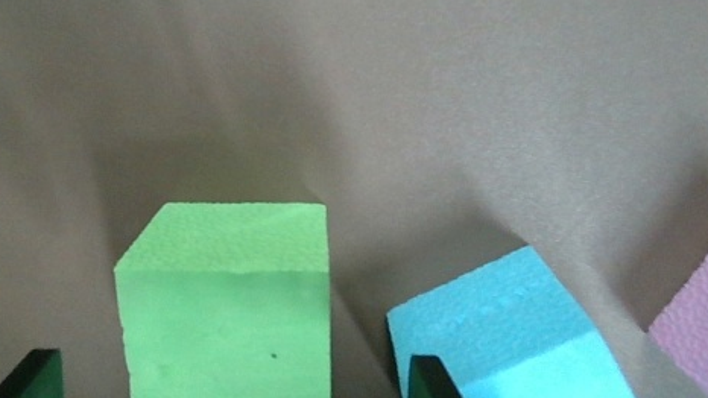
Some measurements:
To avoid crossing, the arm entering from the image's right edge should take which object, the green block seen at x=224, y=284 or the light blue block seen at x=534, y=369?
the light blue block

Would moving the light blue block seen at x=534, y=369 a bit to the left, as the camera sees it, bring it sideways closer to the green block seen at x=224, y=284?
yes

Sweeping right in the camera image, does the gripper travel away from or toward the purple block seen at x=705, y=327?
toward

